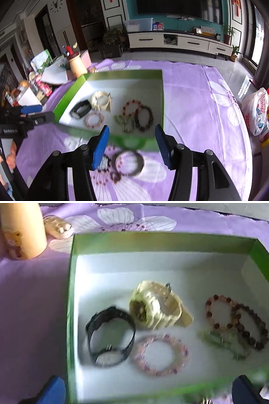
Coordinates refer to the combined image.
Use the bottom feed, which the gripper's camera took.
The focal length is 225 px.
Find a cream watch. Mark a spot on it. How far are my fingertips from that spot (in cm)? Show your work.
Where the fingertips would meet: at (147, 373), depth ~ 13.1 cm
Cream watch: at (156, 305), depth ~ 24.7 cm
Forward = object depth - fingertip depth = 24.7 - 13.1 = 11.6 cm
Right of the fingertips ~ 1.0 cm
Down from the fingertips ~ -4.6 cm
Total distance = sqrt(forward**2 + right**2 + down**2) = sqrt(11.6**2 + 1.0**2 + (-4.6)**2) = 12.5 cm
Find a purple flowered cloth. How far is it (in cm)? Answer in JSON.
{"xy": [2, 321], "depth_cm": 25.0}
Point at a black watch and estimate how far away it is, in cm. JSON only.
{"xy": [109, 336], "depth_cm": 26.0}
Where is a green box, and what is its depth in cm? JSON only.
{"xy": [162, 242], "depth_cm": 29.3}
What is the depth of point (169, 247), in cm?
30.1
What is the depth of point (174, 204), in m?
1.416
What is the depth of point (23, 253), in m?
0.311
